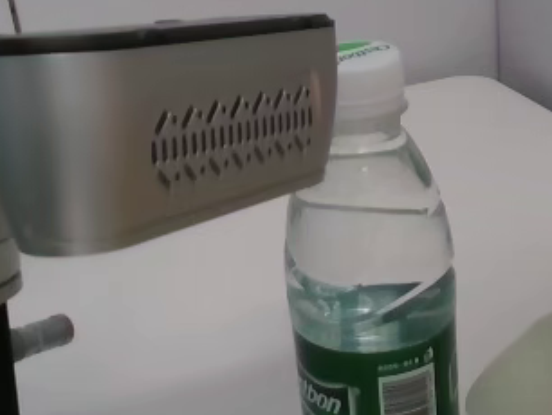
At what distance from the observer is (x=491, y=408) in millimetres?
379

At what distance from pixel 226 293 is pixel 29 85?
375 mm

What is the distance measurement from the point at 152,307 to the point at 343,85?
0.274 metres

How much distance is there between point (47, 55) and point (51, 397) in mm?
325

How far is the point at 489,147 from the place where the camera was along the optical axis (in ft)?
2.438

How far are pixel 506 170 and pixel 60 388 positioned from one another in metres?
0.326

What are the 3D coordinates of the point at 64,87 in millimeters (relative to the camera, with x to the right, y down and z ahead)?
(-43, -24, 227)

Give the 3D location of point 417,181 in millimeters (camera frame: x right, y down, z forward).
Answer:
(48, -9, 369)

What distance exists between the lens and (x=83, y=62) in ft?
0.741

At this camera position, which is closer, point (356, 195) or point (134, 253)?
point (356, 195)

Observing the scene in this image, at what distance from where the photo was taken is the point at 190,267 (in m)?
0.625

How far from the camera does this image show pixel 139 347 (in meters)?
0.553

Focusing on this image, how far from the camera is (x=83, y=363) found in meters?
0.546

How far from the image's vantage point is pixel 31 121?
22.9cm

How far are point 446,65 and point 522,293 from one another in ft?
1.204

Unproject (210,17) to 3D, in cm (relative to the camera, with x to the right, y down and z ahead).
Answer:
(-4.9, -14.1, 81.8)

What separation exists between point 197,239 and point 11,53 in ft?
1.423

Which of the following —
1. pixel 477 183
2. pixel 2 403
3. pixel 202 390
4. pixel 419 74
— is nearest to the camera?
pixel 2 403

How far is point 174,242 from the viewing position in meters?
0.656

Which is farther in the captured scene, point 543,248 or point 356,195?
point 543,248

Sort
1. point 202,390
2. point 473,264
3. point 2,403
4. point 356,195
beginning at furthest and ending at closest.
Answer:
point 473,264, point 202,390, point 356,195, point 2,403

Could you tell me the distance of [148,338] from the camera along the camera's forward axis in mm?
561
